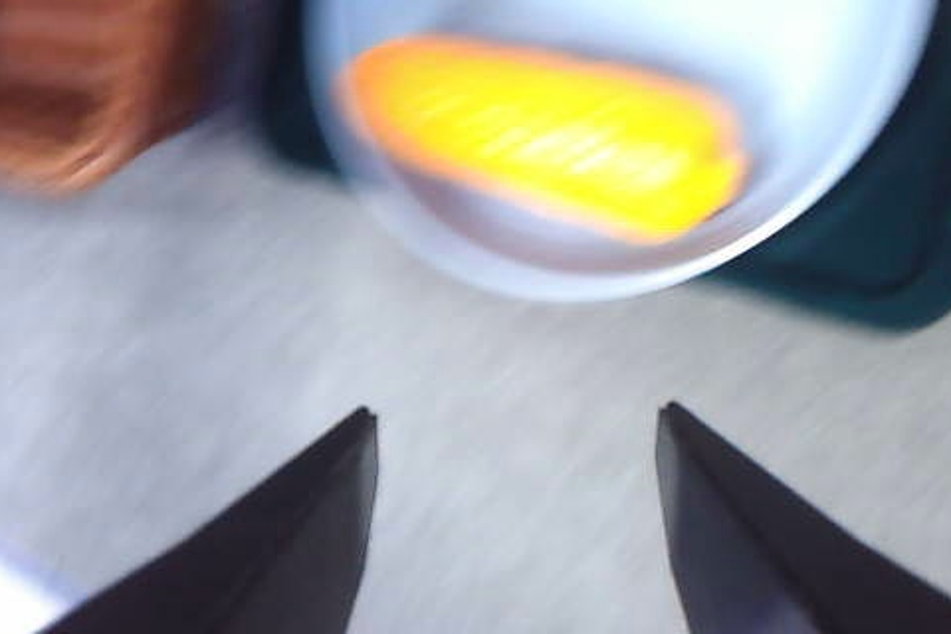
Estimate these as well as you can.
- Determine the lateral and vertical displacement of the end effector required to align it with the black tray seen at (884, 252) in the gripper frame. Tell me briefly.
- Shift 107 mm to the right and 32 mm down.
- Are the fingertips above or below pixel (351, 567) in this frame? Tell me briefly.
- The fingertips appear above pixel (351, 567) in the frame.
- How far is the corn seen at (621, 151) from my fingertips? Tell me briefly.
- Straight-line range from the fingertips to the corn: 142 mm.
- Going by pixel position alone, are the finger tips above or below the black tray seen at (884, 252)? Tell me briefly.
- The finger tips appear below the black tray seen at (884, 252) in the picture.
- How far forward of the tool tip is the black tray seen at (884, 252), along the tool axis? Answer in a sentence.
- The remaining forward travel before the fingers are even with the black tray is 136 mm.
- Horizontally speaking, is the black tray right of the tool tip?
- yes
